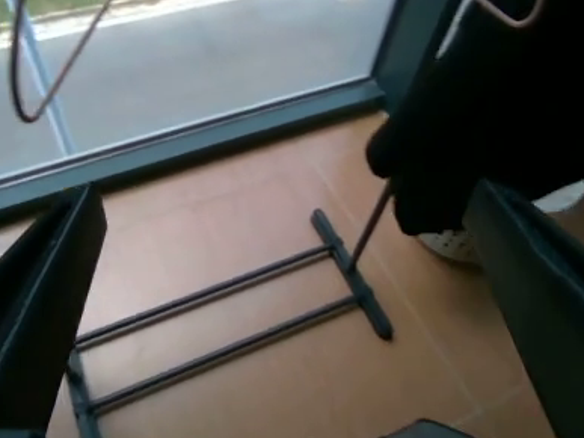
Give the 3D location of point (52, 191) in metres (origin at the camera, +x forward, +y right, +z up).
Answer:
(1.429, -0.721, 0.084)

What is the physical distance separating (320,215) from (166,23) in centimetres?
68.8

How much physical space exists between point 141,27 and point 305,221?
2.333 feet

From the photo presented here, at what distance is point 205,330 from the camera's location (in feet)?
4.20

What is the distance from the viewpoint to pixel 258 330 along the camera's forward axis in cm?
129.5

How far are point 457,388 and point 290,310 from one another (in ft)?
1.50

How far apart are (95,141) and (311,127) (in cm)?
71.9

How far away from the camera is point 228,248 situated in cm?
142.1

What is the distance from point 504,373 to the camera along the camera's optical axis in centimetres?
130.7

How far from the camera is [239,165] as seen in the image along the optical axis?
5.234ft

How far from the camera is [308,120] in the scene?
5.555 feet

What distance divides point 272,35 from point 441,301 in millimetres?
919

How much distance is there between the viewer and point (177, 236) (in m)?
1.43

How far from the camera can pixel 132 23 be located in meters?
1.26

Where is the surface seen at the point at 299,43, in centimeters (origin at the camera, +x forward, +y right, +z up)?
(157.1, 1.9, 55.6)

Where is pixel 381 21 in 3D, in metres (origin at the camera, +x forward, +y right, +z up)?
(1.649, 0.287, 0.647)

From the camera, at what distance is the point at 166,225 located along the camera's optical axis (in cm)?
144.2

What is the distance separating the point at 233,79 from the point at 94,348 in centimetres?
90.7
